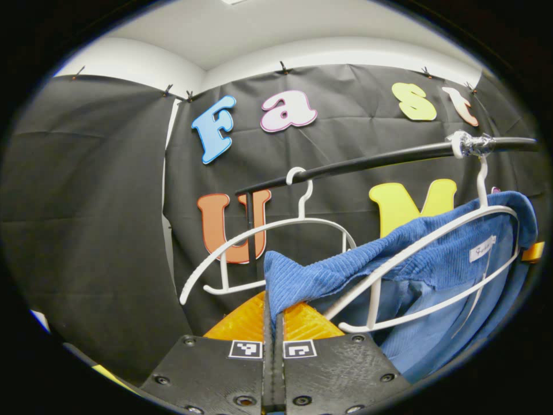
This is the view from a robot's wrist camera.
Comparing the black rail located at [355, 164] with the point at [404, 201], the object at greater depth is the point at [404, 201].
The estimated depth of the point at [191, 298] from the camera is 64.7cm.
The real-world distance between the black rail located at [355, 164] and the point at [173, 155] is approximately 81.1cm.
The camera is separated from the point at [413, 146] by 48.0cm.
